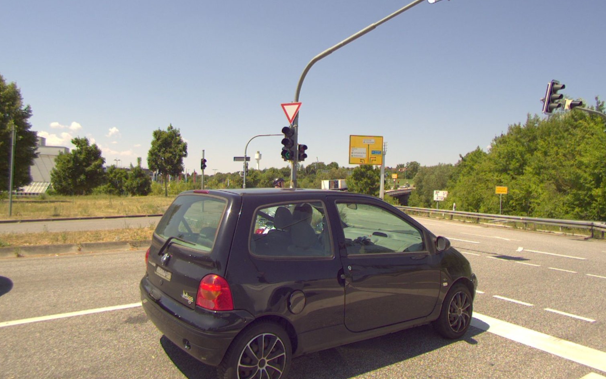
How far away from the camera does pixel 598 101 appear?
35351 millimetres

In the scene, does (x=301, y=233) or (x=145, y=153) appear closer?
(x=301, y=233)

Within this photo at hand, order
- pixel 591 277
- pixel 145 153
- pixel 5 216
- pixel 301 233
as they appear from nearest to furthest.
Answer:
1. pixel 301 233
2. pixel 591 277
3. pixel 5 216
4. pixel 145 153

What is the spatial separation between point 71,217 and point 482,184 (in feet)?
132

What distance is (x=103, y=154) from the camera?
132 feet

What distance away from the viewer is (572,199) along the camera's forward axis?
30.1 metres

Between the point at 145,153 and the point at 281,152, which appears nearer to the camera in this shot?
the point at 281,152

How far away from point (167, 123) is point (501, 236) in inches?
1467

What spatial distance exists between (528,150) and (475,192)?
21.5ft

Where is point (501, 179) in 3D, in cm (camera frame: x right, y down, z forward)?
(1889, -97, 3963)

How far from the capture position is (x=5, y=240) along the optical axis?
701 cm

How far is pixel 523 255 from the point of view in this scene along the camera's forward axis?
33.6 feet

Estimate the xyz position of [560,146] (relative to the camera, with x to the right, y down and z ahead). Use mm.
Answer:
(21934, -3561, 35733)

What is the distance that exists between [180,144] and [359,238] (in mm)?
42874

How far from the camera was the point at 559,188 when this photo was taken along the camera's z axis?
107ft

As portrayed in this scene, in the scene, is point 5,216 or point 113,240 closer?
point 113,240

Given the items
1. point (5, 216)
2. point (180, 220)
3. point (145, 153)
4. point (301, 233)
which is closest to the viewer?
point (180, 220)

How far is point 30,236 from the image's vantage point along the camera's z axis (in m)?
7.38

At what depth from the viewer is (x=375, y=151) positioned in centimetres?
5047

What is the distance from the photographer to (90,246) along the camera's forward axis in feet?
24.6

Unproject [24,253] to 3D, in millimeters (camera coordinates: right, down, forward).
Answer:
(-4893, 1083, 6635)

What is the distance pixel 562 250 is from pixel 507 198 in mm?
28381

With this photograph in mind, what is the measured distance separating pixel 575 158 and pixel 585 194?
8.93 ft
